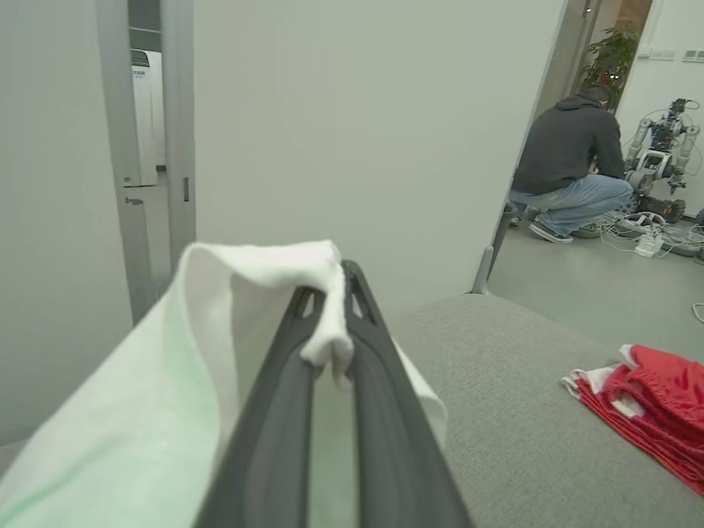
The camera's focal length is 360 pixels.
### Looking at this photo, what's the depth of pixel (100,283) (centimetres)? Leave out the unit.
46.9

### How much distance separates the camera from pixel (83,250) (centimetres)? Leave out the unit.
43.9

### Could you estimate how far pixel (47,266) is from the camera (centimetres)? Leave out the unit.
41.9

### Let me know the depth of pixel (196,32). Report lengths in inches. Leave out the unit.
16.4

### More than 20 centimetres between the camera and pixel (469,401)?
Yes

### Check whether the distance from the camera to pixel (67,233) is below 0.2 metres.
No

